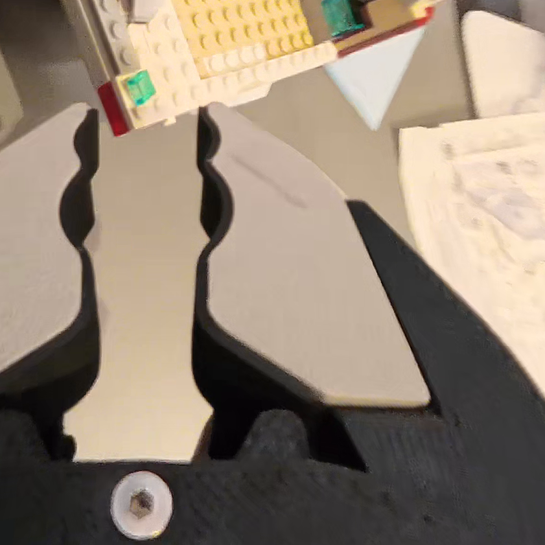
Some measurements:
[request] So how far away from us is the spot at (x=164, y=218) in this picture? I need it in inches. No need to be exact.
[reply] 9 in
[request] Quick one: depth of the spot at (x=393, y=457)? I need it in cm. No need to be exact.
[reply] 7 cm
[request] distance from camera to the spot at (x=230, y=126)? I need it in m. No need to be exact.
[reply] 0.11 m
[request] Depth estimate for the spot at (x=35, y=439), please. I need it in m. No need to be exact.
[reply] 0.06 m
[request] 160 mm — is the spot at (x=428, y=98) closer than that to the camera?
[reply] no
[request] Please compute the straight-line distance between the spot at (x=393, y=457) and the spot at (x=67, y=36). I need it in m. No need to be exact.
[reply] 0.20 m
